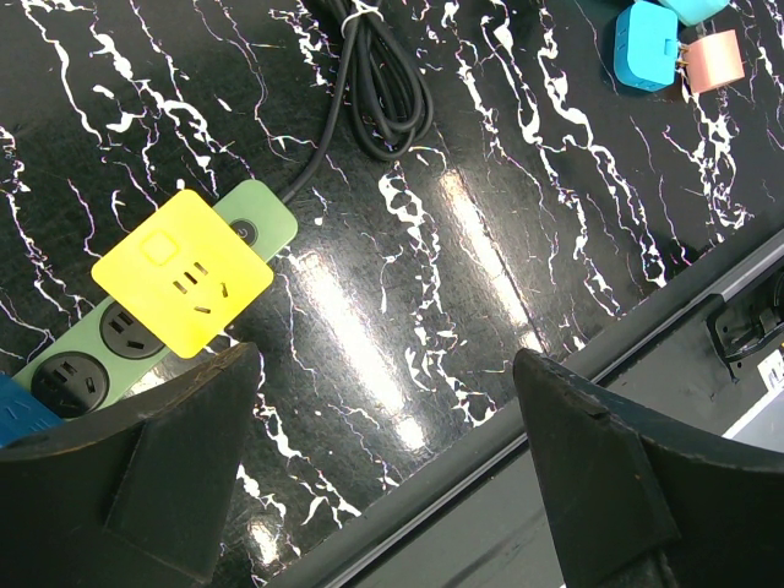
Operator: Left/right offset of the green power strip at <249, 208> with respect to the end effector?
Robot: Approximately 8.6 centimeters to the left.
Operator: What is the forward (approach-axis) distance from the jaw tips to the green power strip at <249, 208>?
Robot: 14.4 centimeters along the approach axis.
